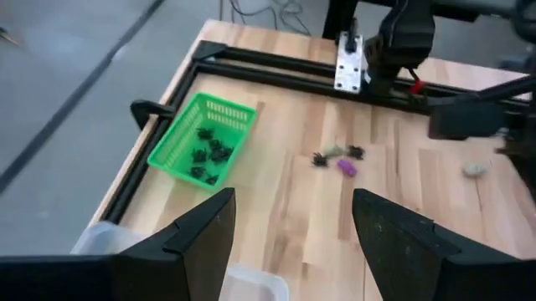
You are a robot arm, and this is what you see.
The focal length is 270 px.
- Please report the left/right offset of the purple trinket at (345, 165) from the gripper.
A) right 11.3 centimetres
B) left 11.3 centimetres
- A)
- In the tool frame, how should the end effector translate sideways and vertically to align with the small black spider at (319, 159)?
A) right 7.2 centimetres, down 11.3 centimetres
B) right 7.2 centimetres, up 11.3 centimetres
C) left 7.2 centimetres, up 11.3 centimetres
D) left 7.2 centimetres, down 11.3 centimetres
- A)
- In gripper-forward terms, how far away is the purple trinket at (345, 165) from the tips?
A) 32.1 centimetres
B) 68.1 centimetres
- A)
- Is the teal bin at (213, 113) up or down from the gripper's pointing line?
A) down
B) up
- A)
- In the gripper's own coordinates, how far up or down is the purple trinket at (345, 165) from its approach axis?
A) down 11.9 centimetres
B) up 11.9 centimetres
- A)
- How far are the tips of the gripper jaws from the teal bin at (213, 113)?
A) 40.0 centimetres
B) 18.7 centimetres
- A)
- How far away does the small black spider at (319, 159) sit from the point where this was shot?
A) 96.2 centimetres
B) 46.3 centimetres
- B)
